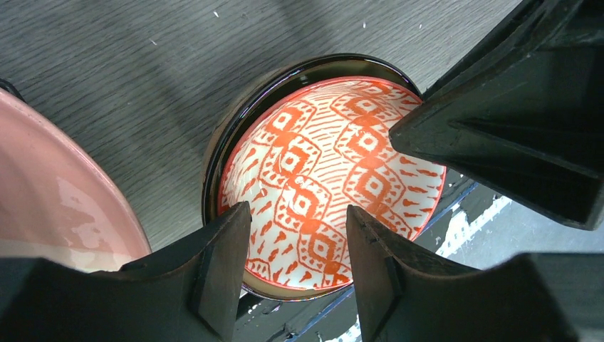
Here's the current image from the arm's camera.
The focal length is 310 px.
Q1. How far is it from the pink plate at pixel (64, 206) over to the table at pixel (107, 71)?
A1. 7.0 cm

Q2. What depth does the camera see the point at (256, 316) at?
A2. 24.6 cm

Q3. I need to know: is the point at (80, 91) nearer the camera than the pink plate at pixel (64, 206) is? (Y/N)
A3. N

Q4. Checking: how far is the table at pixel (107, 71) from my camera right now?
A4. 14.6 cm

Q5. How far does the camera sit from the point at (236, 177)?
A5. 13.4 cm

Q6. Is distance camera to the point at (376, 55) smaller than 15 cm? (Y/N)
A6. N

